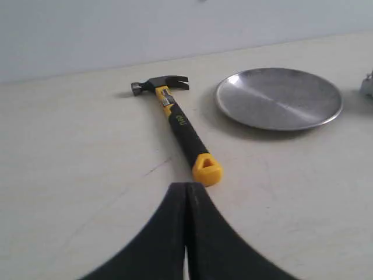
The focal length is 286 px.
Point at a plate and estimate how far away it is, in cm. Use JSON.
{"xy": [279, 98], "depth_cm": 49.6}
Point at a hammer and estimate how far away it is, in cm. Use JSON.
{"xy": [178, 125], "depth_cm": 41.9}
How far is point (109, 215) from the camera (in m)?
0.339
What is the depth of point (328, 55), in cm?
62.4
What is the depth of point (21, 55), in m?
0.641
